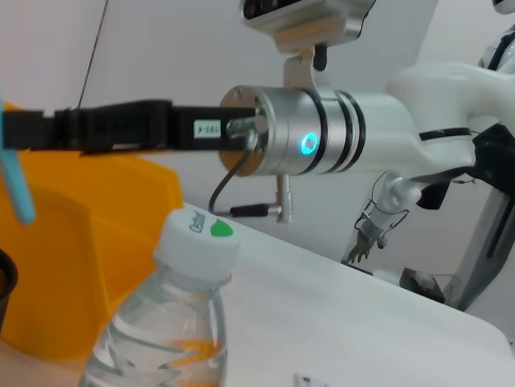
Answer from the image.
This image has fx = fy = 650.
<question>distance camera the bottle cap at (x=199, y=246)
Answer in a sentence.</question>
<answer>The camera is 24.3 centimetres from the bottle cap at (x=199, y=246).</answer>
<question>What's the bottle cap at (x=199, y=246)'s width? Tell me briefly.</question>
<answer>3.1 centimetres or so.</answer>
